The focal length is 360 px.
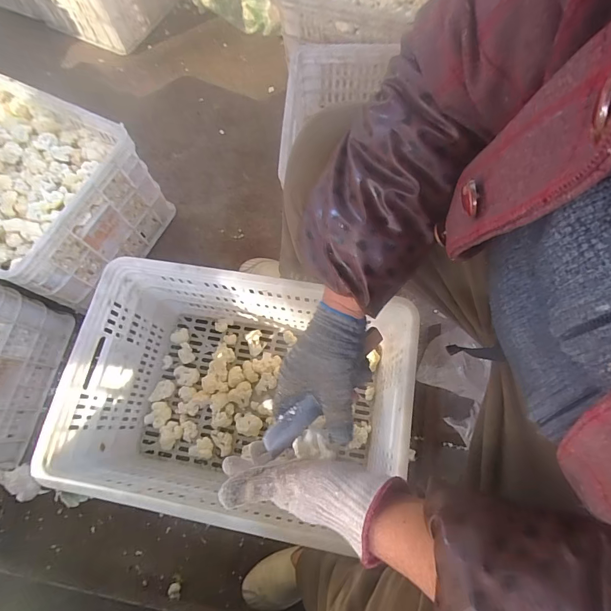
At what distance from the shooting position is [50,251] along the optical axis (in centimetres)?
62.8

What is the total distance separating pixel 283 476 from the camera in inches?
12.70

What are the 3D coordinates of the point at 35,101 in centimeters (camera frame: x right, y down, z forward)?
(-54.5, -41.1, 72.5)

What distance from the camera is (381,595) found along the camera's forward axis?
12.49 inches

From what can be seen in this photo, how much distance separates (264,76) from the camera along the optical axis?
109.0 centimetres

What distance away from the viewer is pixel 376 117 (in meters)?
0.300

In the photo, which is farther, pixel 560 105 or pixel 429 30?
pixel 429 30

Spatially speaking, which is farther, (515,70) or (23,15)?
(23,15)

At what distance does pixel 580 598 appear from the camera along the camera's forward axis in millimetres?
211

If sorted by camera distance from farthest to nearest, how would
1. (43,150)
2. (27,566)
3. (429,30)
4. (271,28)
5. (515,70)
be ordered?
(271,28), (43,150), (27,566), (429,30), (515,70)

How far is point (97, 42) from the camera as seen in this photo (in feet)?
3.673

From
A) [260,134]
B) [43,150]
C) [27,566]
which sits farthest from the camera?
[260,134]

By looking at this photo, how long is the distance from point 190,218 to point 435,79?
77.2cm

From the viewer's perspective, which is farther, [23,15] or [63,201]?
[23,15]

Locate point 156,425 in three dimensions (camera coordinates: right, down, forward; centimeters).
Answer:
(-30.1, 24.3, 72.6)

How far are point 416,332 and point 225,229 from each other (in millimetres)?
580

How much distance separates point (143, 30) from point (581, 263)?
147.9 centimetres

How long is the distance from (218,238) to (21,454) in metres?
0.601

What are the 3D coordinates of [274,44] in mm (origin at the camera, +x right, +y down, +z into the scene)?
(-94, -789, 1088)

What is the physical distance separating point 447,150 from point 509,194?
11.8cm

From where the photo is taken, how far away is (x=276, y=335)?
81.0 cm

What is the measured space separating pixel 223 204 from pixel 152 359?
0.435 meters

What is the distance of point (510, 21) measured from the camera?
0.201 metres
